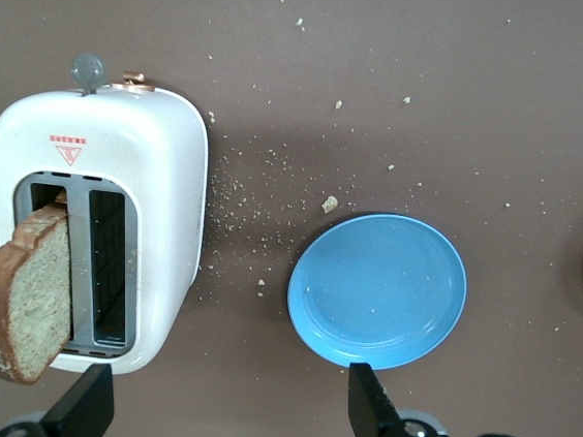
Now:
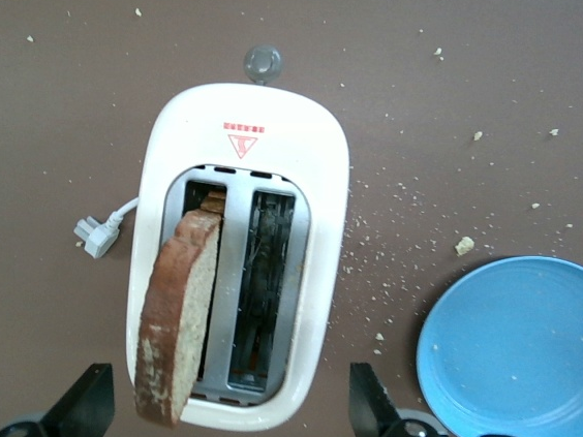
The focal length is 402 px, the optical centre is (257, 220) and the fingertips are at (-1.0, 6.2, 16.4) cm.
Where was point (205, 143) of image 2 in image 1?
[36, 153]
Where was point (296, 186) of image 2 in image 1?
[122, 187]
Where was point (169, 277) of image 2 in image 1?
out of view
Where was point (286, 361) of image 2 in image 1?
[135, 324]
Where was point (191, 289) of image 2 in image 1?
[22, 286]
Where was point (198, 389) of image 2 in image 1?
[71, 346]
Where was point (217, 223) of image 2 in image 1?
[59, 221]
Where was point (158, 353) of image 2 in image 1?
out of view
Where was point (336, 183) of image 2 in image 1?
[156, 183]
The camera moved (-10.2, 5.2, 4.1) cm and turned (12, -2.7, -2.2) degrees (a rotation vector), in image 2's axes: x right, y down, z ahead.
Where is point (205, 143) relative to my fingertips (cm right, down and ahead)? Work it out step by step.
Same point in image 1: (36, 153)
Lens distortion: small
Without the rotation = (36, 153) rotated by (-12, 2.7, 2.2) degrees = (64, 231)
Shift in x = 64 - 205 = -141 px
Pixels from centre = 64 - 257 = -193 px
Depth = (focal length * move right - pixels from centre * move ahead) / shift = (402 * (-10.2) - (-193) * 4.1) / (-141) = (-4100.4 - (-791.3)) / (-141) = -3309.1 / (-141) = 23.5 cm
Right of the camera = (x - centre x) * depth / focal length = (205 - 257) * 23.5 / 402 = -3.0 cm
Down from the camera = (y - centre y) * depth / focal length = (143 - 220) * 23.5 / 402 = -4.5 cm
Offset = (right, down, depth) - fingertips = (-3.0, -4.5, 23.5) - (-1.0, 6.2, 16.4) = (-2.0, -10.7, 7.1) cm
Between the fingers? no
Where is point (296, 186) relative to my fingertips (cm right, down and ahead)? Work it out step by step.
Same point in image 1: (122, 187)
Lens distortion: small
Without the rotation = (122, 187) rotated by (-12, 2.7, 2.2) degrees = (142, 267)
Shift in x = 142 - 296 = -154 px
Pixels from centre = 142 - 257 = -115 px
Depth = (focal length * move right - pixels from centre * move ahead) / shift = (402 * (-10.2) - (-115) * 4.1) / (-154) = (-4100.4 - (-471.5)) / (-154) = -3628.9 / (-154) = 23.6 cm
Right of the camera = (x - centre x) * depth / focal length = (296 - 257) * 23.6 / 402 = 2.3 cm
Down from the camera = (y - centre y) * depth / focal length = (186 - 220) * 23.6 / 402 = -2.0 cm
Offset = (right, down, depth) - fingertips = (2.3, -2.0, 23.6) - (-1.0, 6.2, 16.4) = (3.3, -8.2, 7.2) cm
Between the fingers? no
